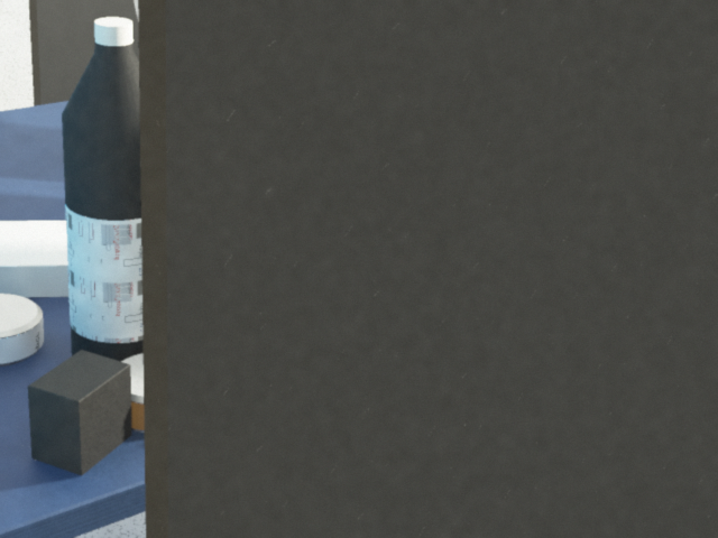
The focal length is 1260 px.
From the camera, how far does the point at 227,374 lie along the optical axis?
52.9 centimetres

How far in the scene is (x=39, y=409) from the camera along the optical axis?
97.0cm

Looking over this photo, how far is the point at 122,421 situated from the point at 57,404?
2.79 inches

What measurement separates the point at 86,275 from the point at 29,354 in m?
0.116

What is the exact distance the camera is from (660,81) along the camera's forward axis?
0.637 meters

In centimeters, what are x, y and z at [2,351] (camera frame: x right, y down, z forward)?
(-31.5, 7.3, 111.3)

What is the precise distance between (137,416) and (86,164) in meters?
0.210

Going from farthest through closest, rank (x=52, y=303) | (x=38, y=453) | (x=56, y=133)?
(x=56, y=133) > (x=52, y=303) > (x=38, y=453)

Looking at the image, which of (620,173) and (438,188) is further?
(620,173)

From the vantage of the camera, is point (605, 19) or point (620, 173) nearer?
point (605, 19)

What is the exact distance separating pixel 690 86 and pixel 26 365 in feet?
2.265

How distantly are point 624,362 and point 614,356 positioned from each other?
0.039 feet

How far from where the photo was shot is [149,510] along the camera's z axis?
1.811ft

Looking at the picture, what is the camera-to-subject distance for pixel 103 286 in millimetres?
1070

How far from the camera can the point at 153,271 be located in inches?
19.65

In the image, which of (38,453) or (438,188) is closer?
(438,188)

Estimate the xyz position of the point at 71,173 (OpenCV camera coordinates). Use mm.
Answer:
(-238, -79, 1042)

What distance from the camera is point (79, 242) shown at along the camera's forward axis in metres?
1.062

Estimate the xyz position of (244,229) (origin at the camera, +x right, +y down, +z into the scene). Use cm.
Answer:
(-4.6, -1.6, 50.5)

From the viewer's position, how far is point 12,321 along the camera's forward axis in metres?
1.128

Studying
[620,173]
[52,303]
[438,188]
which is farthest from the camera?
[52,303]

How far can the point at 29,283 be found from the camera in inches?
48.86

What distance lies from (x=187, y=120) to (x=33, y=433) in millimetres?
578
